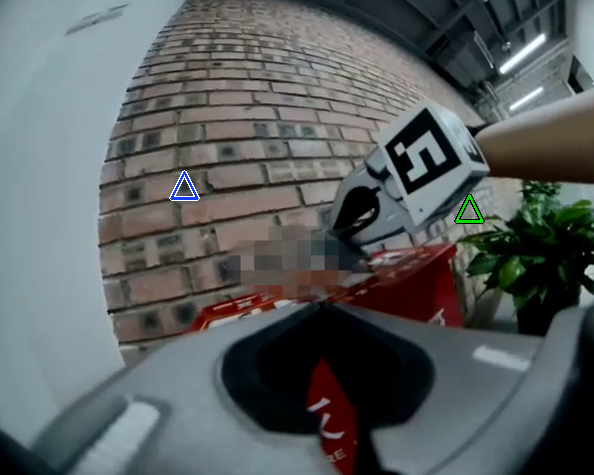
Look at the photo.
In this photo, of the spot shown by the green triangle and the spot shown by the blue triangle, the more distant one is the spot shown by the green triangle.
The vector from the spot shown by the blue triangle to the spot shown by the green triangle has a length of 1.159m.
